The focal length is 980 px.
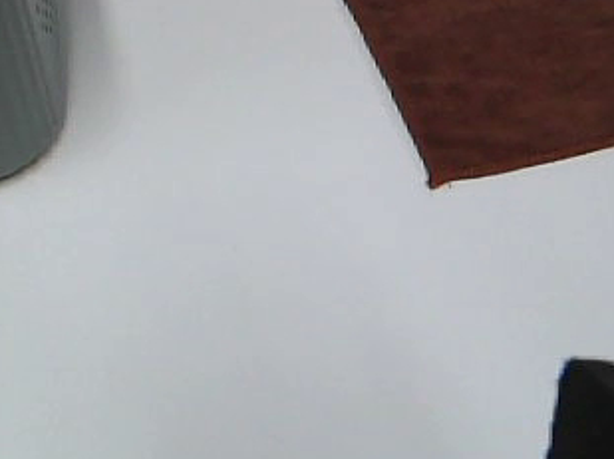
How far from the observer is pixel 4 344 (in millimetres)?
425

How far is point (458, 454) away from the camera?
15.39 inches

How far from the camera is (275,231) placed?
0.458 m

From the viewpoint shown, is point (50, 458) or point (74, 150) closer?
point (50, 458)

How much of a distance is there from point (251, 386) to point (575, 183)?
183mm

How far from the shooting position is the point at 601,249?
0.447m

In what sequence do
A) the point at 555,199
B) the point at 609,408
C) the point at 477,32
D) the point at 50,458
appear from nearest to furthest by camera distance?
the point at 609,408 → the point at 50,458 → the point at 555,199 → the point at 477,32

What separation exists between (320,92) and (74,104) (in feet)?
0.428

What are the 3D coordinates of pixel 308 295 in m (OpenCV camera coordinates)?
(0.001, 0.029, 0.436)

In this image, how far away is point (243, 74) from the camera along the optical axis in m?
0.521

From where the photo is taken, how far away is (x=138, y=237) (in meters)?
0.457

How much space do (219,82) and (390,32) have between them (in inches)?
3.90

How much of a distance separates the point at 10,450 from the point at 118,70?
21.8 centimetres

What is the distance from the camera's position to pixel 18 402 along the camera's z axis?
408 millimetres

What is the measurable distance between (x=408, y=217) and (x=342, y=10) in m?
0.151

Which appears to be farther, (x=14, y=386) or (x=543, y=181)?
(x=543, y=181)

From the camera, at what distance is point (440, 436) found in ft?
1.298

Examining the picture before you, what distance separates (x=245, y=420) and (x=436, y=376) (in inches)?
3.16

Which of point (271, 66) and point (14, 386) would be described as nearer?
point (14, 386)

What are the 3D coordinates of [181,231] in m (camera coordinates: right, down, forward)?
(-0.059, 0.001, 0.459)

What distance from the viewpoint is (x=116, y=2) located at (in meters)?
0.559

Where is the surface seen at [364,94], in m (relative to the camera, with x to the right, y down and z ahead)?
(0.030, -0.071, 0.510)

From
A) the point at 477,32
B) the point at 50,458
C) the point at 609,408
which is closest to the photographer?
the point at 609,408
